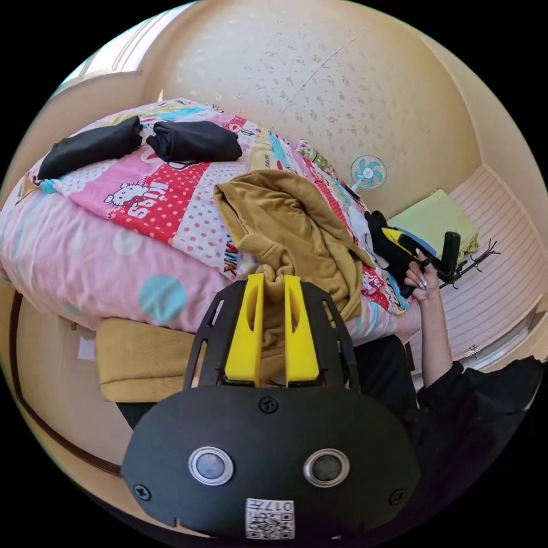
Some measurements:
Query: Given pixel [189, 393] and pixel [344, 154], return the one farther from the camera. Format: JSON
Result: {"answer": "pixel [344, 154]"}
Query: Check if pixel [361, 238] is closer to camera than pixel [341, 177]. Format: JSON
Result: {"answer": true}
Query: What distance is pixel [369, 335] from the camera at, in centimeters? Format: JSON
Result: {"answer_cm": 45.5}
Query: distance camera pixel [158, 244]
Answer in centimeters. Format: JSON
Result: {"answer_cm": 18.7}
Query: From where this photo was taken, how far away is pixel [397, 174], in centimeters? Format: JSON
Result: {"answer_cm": 138.9}
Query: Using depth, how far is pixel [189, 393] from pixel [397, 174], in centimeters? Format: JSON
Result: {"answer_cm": 242.0}
